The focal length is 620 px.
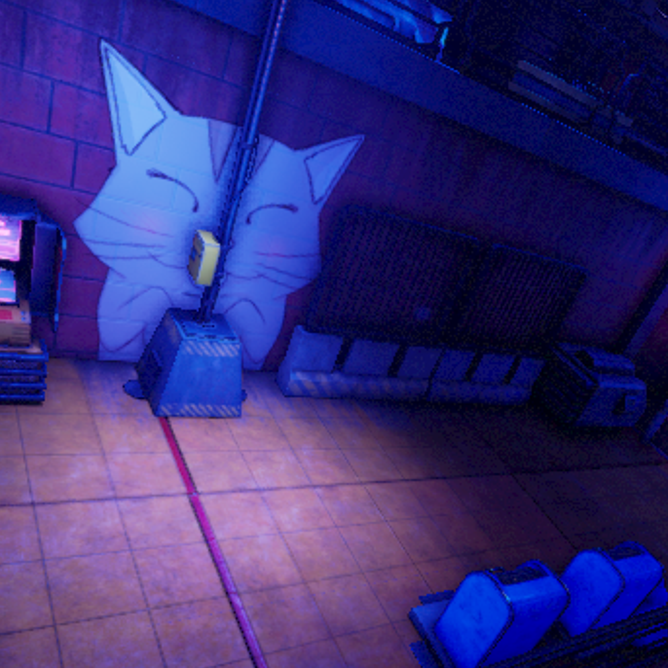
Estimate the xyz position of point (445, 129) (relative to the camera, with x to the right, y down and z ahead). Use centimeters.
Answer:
(155, -266, 880)

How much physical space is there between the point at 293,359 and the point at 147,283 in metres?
2.06

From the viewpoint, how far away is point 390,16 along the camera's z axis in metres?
8.40

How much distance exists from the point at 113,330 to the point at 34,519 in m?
2.98

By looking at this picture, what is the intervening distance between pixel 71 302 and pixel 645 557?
7330mm

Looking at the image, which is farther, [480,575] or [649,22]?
[649,22]

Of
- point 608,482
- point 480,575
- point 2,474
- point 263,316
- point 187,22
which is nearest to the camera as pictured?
point 480,575

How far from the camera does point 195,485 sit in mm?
7027

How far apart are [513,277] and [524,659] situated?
291 inches

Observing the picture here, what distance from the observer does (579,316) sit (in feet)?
39.4

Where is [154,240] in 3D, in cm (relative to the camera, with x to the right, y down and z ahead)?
(-202, -101, 811)

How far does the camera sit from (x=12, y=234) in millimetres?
7237

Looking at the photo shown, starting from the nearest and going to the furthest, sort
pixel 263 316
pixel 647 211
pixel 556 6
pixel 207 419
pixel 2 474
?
1. pixel 2 474
2. pixel 207 419
3. pixel 263 316
4. pixel 647 211
5. pixel 556 6

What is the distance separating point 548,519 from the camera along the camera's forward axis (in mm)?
8541

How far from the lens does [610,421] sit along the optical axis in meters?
11.5

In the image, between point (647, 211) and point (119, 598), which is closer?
point (119, 598)

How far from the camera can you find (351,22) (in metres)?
7.40

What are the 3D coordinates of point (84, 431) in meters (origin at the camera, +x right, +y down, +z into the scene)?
(-2.66, 1.13, 7.31)

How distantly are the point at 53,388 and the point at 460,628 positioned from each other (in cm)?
535

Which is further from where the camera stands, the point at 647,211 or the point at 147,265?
the point at 647,211

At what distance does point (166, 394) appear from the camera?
787 cm

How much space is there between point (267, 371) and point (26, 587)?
16.0ft

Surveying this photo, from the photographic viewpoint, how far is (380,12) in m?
8.37
